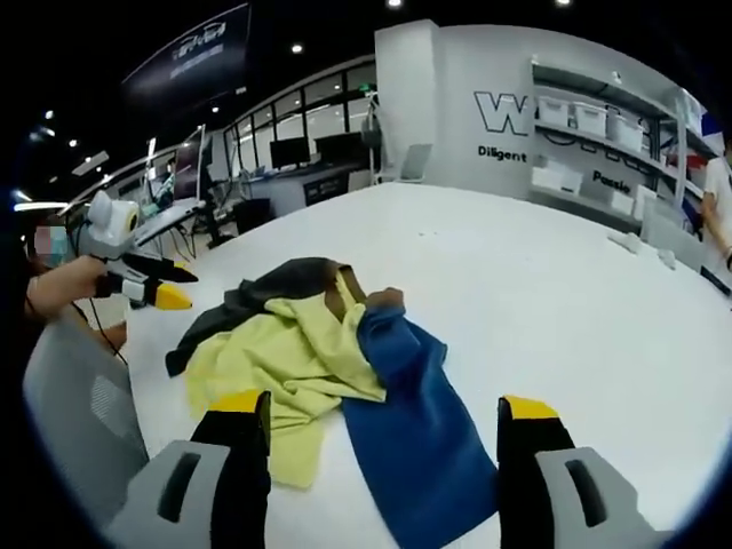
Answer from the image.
distance from camera to the surface at (522,402) (m) = 0.083
depth of the surface at (318,126) (m) = 3.383
the surface at (318,126) to the surface at (392,117) straight line (m) = 2.001
depth gap the surface at (392,117) vs the surface at (336,219) (m) = 1.441
3D distance between the surface at (336,219) and the surface at (229,244) (m) = 0.319
